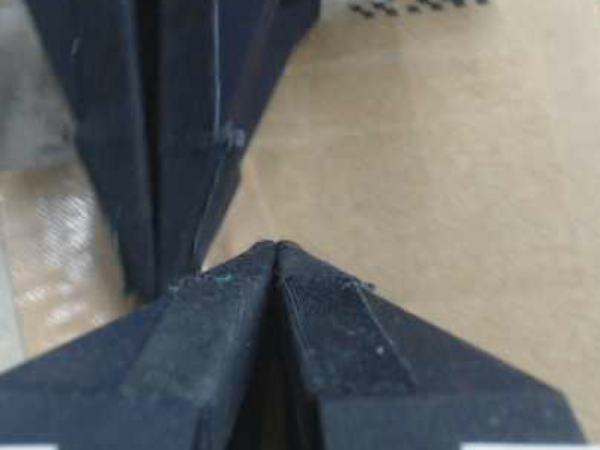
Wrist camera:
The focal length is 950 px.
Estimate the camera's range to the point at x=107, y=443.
About 6.7cm
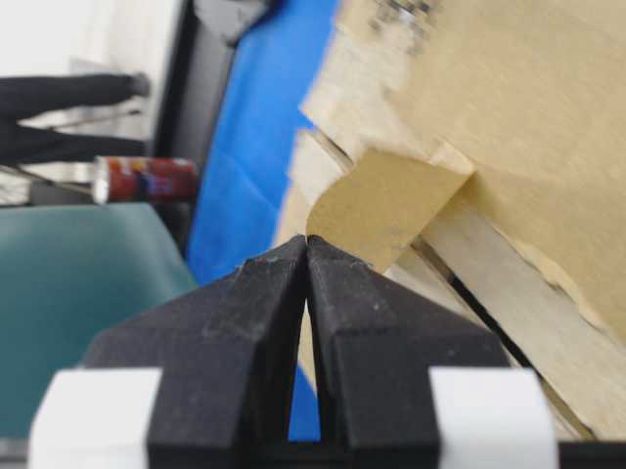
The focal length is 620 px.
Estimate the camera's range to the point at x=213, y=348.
About 6.9cm
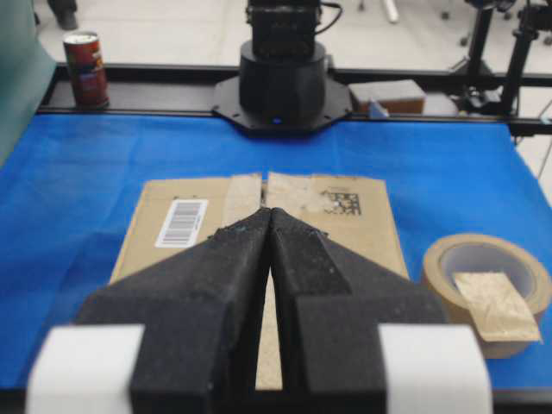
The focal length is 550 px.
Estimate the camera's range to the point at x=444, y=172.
About 69.5cm
